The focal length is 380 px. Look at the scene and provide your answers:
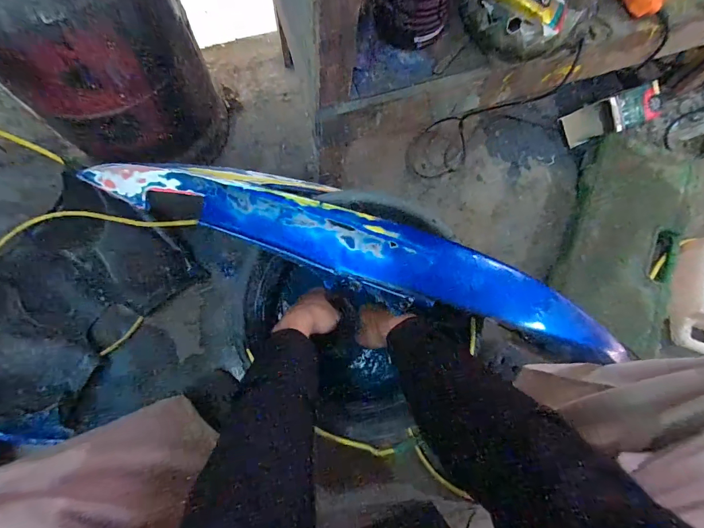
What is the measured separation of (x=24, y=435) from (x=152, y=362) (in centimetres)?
20.1

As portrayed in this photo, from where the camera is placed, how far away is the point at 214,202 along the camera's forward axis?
54.4 cm

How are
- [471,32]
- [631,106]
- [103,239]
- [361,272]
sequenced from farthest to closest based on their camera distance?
[631,106] → [103,239] → [471,32] → [361,272]

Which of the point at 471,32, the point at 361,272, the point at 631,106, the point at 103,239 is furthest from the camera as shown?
the point at 631,106

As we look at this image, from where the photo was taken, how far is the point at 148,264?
29.17 inches

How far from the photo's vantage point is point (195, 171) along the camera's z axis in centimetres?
56.8

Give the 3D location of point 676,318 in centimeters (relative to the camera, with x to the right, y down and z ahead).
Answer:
(62.7, 10.5, 73.3)

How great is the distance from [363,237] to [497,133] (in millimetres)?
545

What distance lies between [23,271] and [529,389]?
0.909 metres

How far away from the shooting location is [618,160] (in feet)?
2.588

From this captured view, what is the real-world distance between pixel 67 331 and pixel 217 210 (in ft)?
1.309

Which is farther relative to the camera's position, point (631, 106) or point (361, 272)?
point (631, 106)

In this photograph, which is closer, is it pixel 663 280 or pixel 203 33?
pixel 663 280

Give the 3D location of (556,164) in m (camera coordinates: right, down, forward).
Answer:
(0.464, -0.226, 0.861)

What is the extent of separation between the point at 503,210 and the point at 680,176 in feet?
1.121

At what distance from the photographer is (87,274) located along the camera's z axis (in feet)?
2.384

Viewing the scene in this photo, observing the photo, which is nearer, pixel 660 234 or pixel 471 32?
pixel 471 32

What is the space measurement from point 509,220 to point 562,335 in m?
0.391

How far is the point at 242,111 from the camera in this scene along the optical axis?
86.8 cm

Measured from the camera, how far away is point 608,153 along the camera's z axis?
2.684ft

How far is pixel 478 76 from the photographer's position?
0.591m

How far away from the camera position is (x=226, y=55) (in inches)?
36.82

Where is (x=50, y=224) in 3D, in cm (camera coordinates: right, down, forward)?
(-58.6, -7.7, 73.9)
